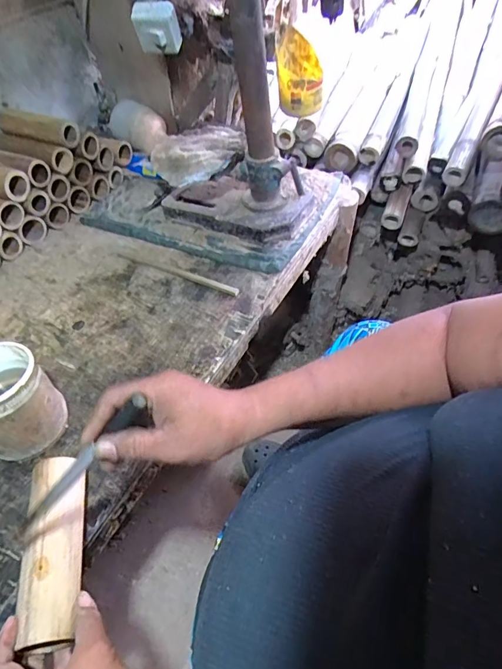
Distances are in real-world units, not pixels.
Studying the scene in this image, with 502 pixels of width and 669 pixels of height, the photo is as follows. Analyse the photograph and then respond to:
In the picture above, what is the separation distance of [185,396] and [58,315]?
47.0 centimetres

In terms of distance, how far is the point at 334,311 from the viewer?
112.6 centimetres

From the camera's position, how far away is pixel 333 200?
853 millimetres

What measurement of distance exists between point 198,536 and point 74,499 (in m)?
0.591

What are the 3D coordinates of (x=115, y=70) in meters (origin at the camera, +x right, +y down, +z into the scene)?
(-0.321, -0.626, 1.013)

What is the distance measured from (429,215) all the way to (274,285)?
55.9cm

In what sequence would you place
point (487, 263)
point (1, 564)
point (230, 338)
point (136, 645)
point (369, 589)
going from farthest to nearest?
point (487, 263) > point (136, 645) > point (230, 338) > point (1, 564) > point (369, 589)

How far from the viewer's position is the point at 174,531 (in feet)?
3.216

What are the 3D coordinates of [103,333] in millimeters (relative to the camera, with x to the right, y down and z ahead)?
(-236, -2, 685)

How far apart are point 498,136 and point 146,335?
0.781 metres

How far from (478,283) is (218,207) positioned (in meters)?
0.766

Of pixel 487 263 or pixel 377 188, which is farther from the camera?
pixel 487 263

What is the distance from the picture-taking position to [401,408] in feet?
1.295

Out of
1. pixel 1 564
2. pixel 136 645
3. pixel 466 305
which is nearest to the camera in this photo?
pixel 466 305

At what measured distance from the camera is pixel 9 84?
891 millimetres

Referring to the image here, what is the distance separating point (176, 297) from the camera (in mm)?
728

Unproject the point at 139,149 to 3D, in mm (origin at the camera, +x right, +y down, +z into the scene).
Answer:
(-264, -436, 1009)

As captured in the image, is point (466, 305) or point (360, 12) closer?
point (466, 305)

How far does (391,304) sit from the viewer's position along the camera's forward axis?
52.45 inches

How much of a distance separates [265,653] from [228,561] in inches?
2.84

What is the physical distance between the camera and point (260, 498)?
14.27 inches

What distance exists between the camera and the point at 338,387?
388 millimetres

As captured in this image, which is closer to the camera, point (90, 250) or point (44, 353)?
point (44, 353)
